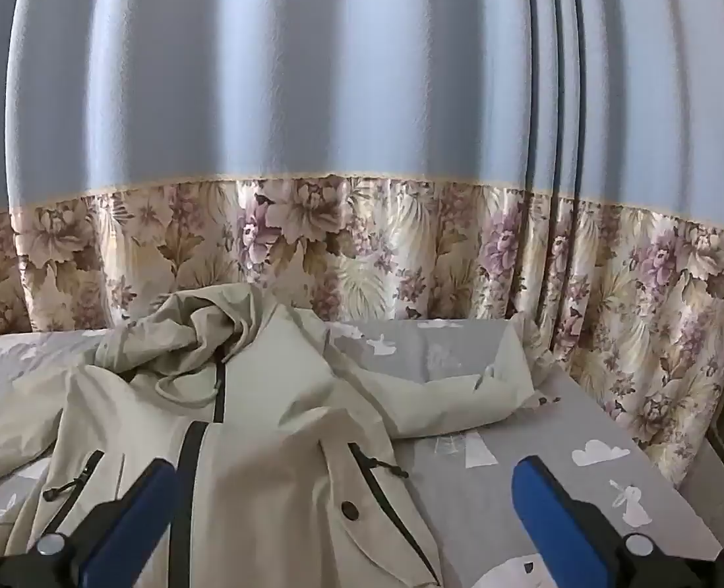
Pixel [423, 186] sits 654mm from the camera.
The distance separating pixel [423, 186] and pixel [465, 333] is roughly 253mm.
From where the picture was taken, pixel [437, 551] is about 256mm away.
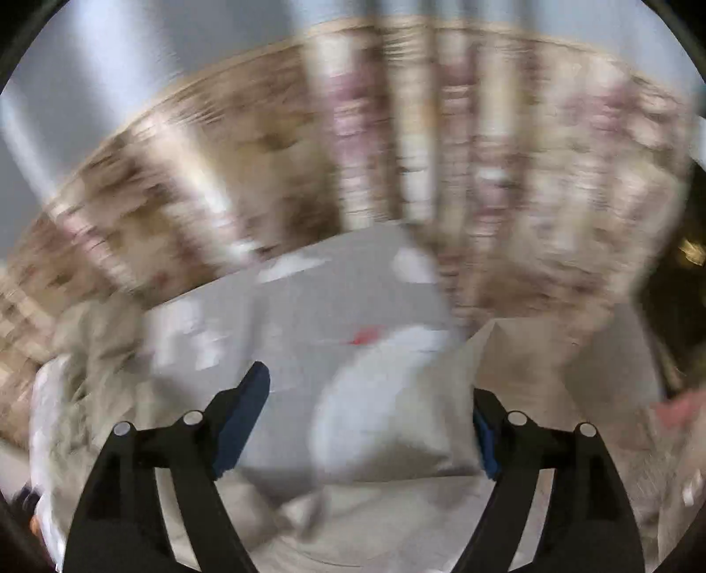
Pixel [265, 327] sits 281mm from the camera.
The distance separating pixel [140, 364] and pixel [189, 332] is roughly 108mm.
From where the picture was taken, pixel [538, 268] is about 470mm away.
